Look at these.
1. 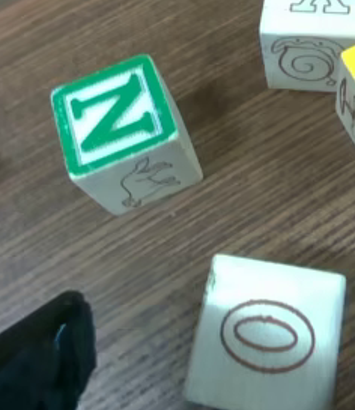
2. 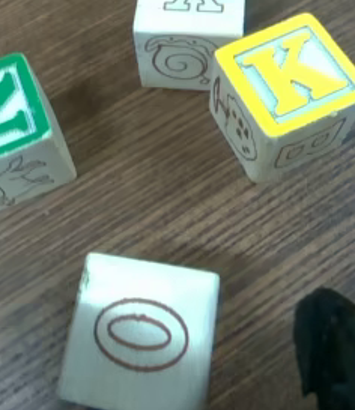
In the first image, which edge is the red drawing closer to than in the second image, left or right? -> right
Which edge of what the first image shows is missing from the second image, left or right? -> left
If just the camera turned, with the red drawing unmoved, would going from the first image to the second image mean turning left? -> no
